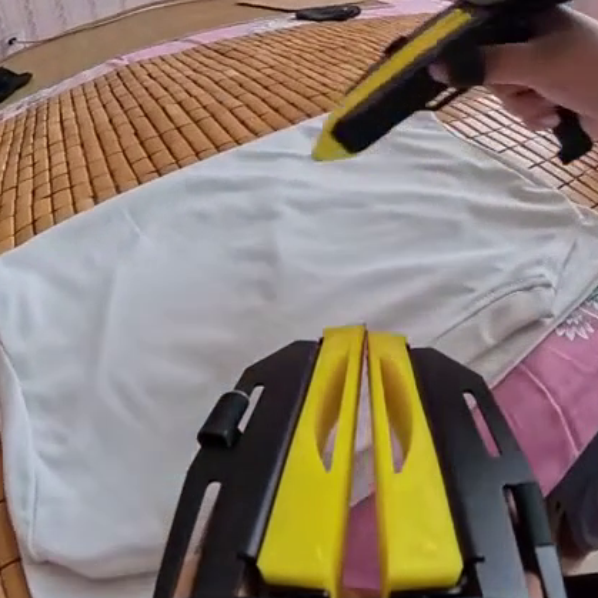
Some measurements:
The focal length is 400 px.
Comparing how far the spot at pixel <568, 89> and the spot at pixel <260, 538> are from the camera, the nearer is the spot at pixel <260, 538>.
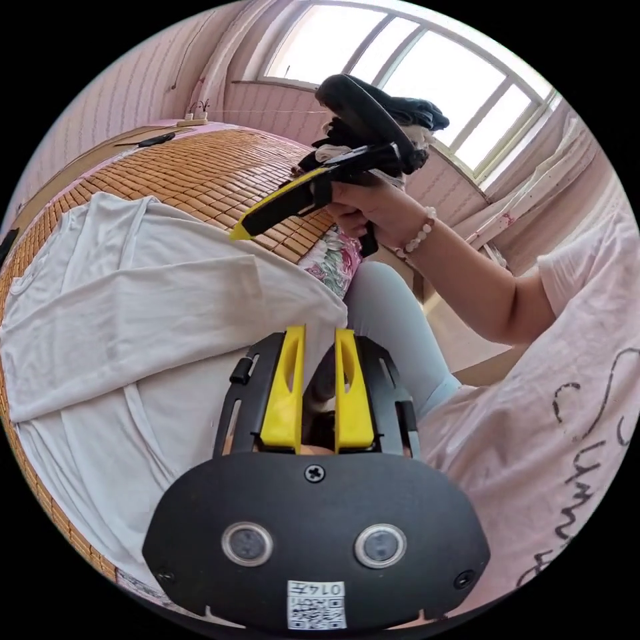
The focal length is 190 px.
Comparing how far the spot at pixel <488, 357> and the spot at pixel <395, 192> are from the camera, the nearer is the spot at pixel <395, 192>.
